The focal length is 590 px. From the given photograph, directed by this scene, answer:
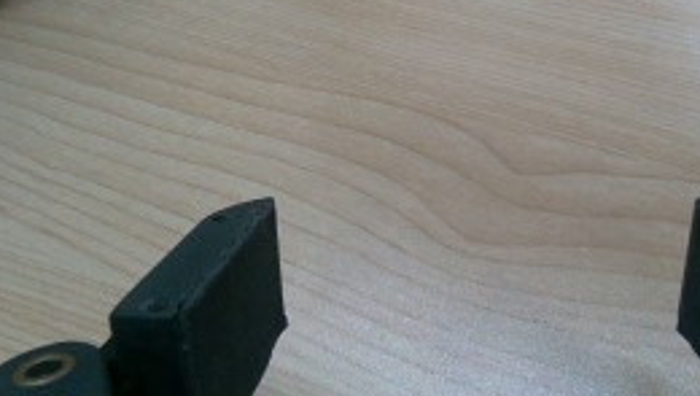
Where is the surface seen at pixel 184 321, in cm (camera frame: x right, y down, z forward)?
(-1.8, 1.4, 6.8)

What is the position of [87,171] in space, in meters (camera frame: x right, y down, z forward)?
(-0.081, -0.008, 0.196)

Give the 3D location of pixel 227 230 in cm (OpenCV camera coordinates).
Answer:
(-1.8, 0.5, 8.9)

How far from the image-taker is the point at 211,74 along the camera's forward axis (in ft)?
0.702

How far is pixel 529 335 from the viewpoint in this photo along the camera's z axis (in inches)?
5.08

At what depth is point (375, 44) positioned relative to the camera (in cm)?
20.5

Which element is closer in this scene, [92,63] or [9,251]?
[9,251]

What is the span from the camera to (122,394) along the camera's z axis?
0.070 meters

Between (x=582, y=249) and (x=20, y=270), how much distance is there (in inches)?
6.05

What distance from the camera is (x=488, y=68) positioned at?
0.606ft

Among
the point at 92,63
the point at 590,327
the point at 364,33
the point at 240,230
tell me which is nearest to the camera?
the point at 240,230

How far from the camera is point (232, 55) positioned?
218 millimetres

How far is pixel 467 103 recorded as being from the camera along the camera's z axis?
0.177m

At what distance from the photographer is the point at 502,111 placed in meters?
0.172

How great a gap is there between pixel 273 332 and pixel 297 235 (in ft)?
0.212

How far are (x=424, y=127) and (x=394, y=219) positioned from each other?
0.034 metres

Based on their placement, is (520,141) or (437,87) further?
(437,87)

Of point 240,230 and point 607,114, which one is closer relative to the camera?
point 240,230

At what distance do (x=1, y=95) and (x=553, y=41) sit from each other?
0.653ft

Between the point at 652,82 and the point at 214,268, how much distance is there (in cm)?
14.6

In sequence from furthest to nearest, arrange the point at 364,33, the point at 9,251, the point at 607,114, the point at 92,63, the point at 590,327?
the point at 92,63
the point at 364,33
the point at 9,251
the point at 607,114
the point at 590,327

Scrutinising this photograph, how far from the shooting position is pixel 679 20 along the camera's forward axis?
0.179m

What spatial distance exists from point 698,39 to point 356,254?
0.128m
